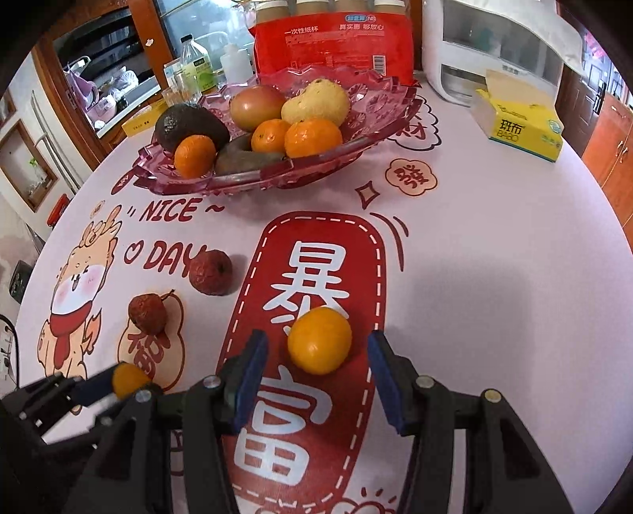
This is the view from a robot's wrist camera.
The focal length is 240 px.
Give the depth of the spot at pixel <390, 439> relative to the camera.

around 10.4cm

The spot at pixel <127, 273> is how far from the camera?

around 18.6cm

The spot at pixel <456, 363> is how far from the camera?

around 11.9cm

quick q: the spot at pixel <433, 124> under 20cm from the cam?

no

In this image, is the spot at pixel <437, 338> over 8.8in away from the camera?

no

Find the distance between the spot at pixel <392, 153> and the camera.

around 21.8cm

